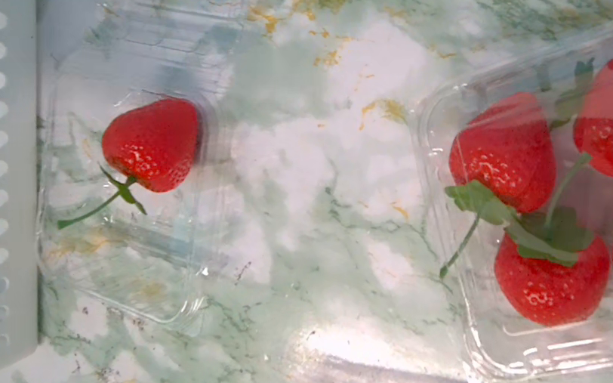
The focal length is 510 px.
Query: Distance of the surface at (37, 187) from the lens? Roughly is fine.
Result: ~34 cm
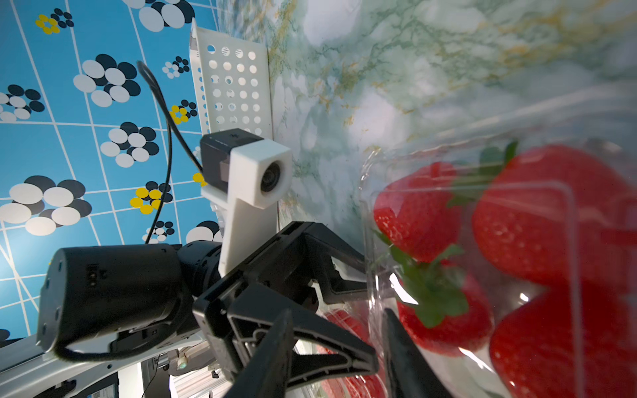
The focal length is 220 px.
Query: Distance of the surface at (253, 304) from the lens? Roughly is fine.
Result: ~12 cm
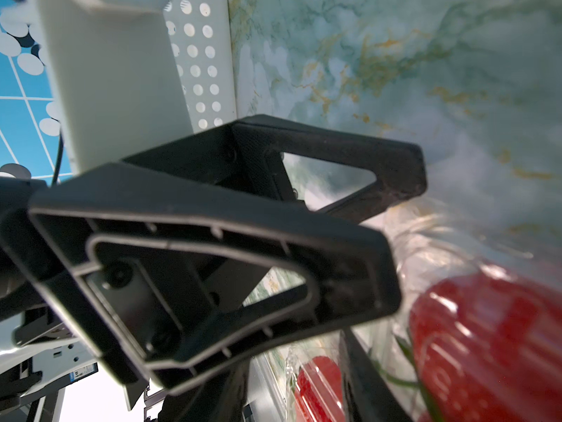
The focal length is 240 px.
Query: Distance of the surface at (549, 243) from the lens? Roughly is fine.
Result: ~6 cm
